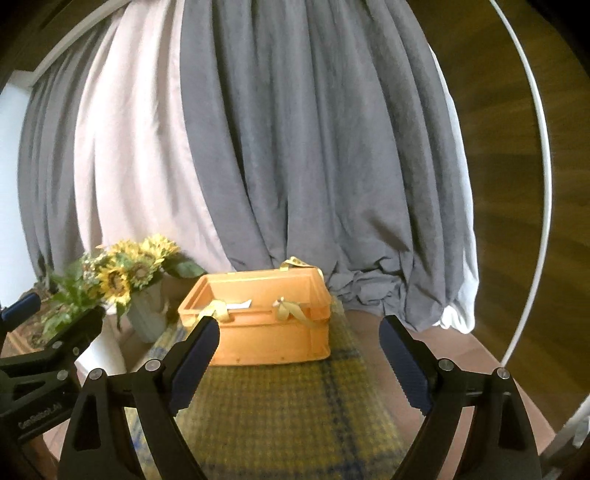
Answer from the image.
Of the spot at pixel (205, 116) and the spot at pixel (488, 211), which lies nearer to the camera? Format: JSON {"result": "spot at pixel (488, 211)"}
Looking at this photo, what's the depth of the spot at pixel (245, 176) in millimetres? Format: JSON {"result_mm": 525}
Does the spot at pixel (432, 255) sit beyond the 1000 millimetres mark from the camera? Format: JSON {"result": false}
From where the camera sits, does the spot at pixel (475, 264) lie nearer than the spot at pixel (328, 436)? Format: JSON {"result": false}
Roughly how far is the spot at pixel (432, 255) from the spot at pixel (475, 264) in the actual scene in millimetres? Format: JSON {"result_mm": 141}
